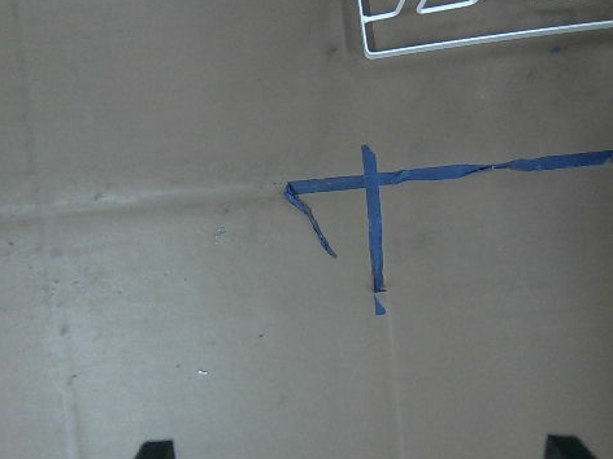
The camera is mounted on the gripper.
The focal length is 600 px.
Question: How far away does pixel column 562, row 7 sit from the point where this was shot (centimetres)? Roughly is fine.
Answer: 44

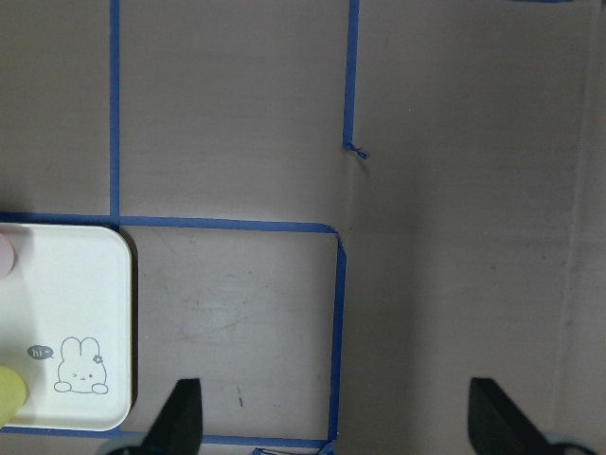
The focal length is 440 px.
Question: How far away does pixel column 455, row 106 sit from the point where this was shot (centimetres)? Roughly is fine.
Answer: 45

